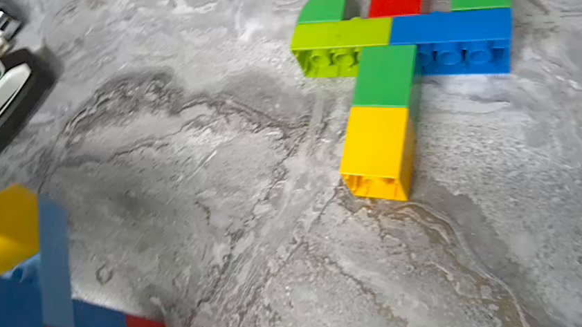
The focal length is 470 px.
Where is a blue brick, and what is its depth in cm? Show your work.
Pixel: (464, 41)
Endpoints: (389, 43), (511, 40)
Size in the image = √((511 - 389)² + (43 - 40)²) = 122 px
Actual size ≈ 6.4 cm
Distance = focal length × actual size / size in the image = 470 × 6.4 / 122 = 24.7 cm
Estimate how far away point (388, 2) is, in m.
0.286
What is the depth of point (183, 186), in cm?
32.2
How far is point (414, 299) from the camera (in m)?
0.236
